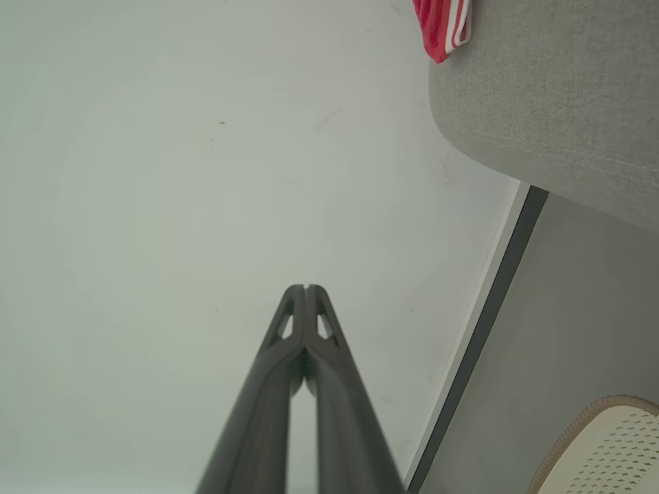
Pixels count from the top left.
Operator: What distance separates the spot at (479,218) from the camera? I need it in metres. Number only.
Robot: 0.657
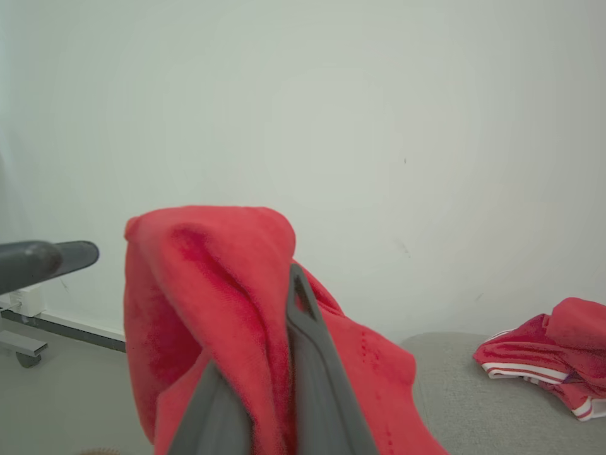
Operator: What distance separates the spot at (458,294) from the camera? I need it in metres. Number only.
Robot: 0.627
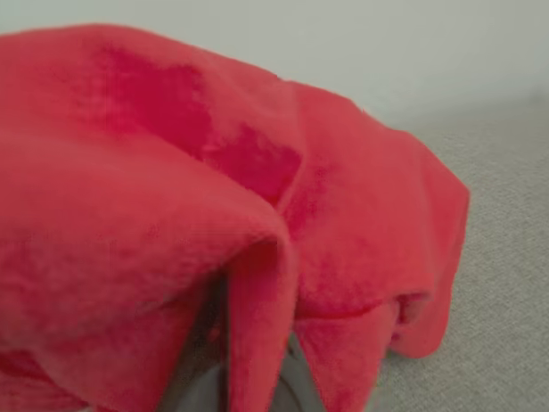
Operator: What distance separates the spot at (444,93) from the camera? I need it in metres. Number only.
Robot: 0.509
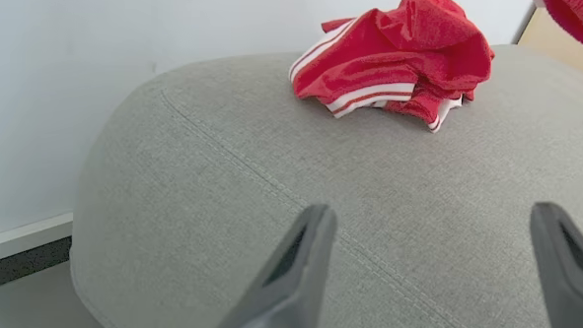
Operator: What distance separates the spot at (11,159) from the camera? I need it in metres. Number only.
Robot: 0.556
